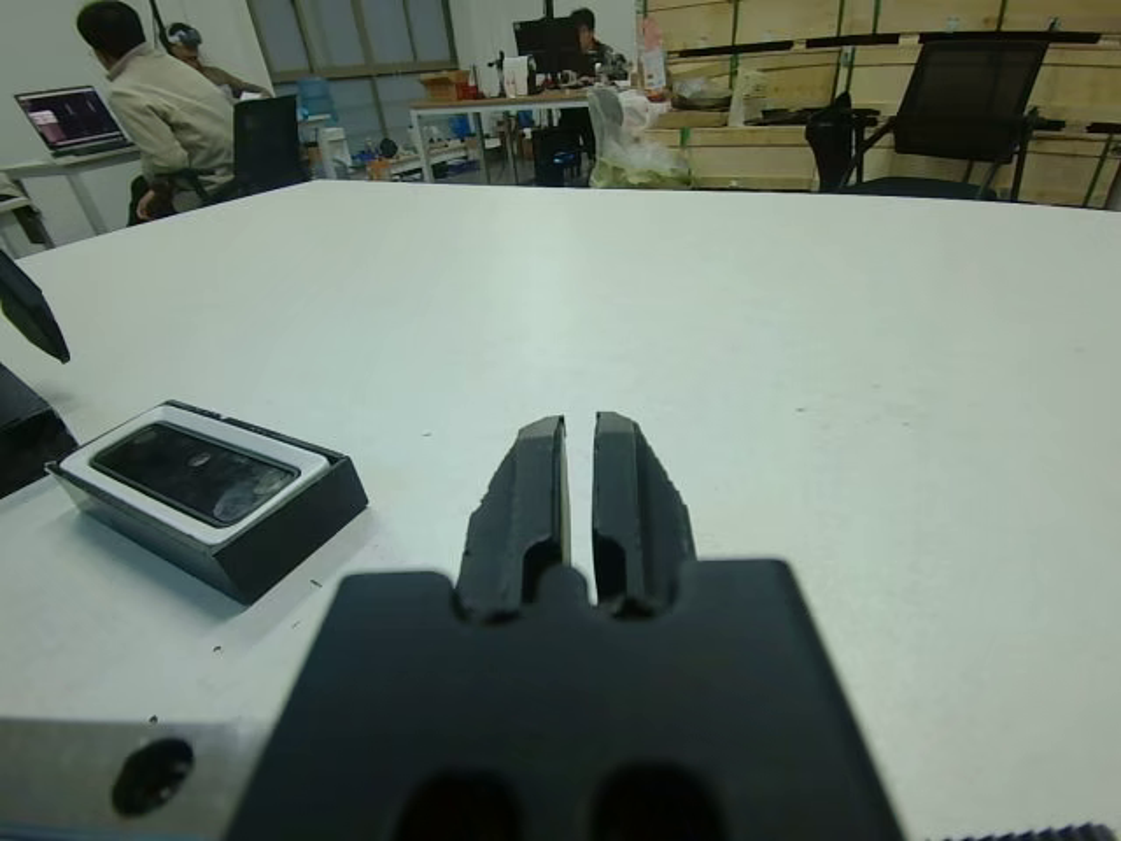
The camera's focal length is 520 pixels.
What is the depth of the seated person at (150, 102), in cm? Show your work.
Physical span ≈ 35.8 cm
Opposite edges: (114, 113), (214, 85)
Span in pixels = √((214 − 114)² + (113 − 85)²) = 104 px
Depth = focal length × physical span / span in pixels = 520 × 35.8 / 104 = 179.0 cm
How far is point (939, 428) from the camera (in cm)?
19.9
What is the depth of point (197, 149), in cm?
189.0
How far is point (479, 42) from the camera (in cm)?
433.1
